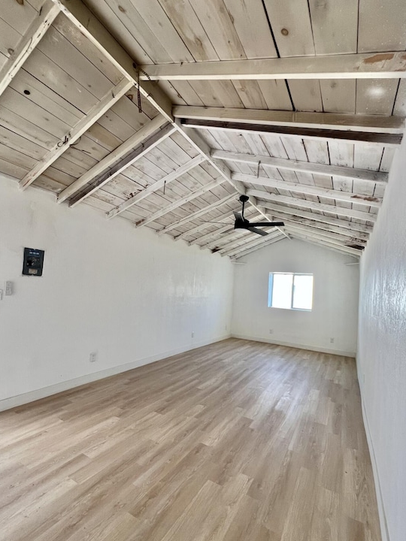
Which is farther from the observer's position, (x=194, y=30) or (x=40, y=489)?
(x=40, y=489)

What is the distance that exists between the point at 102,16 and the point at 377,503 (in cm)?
355

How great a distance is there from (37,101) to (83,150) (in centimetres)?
61

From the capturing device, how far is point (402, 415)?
1.30 meters

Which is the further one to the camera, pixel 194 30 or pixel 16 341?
pixel 16 341

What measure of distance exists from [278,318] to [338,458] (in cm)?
525

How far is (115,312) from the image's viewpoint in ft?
13.4

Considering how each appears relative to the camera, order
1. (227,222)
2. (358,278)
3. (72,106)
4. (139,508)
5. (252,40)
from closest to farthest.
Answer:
(252,40)
(139,508)
(72,106)
(227,222)
(358,278)

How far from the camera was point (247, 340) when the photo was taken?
7.71 m

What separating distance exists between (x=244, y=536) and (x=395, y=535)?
783 mm

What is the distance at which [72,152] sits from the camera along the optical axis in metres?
2.59

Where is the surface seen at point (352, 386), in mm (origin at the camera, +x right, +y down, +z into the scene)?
(2466, 1933, 4363)

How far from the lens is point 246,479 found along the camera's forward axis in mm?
1982

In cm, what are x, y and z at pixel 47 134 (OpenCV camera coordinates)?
(-136, -119, 230)

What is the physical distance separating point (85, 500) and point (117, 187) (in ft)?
9.96

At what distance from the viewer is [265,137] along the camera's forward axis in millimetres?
2341

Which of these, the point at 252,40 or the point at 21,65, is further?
the point at 21,65

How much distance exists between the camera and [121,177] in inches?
122

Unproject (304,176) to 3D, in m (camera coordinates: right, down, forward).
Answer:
(1.06, -0.97, 2.81)

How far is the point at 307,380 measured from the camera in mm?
4510

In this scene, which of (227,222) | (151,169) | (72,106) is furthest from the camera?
(227,222)

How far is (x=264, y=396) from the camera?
3.67 m

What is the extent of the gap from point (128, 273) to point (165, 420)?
7.69 feet
